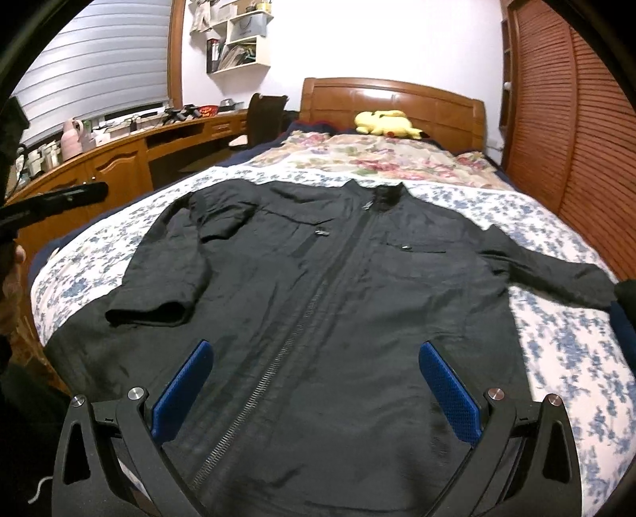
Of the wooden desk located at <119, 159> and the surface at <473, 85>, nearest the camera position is the wooden desk located at <119, 159>.
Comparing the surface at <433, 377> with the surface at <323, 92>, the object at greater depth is the surface at <323, 92>.
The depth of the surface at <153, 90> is 1.09 metres.
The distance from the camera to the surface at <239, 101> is 1.79 metres.
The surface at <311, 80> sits 1.55 metres from the camera.
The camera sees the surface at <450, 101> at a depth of 1.32 metres.
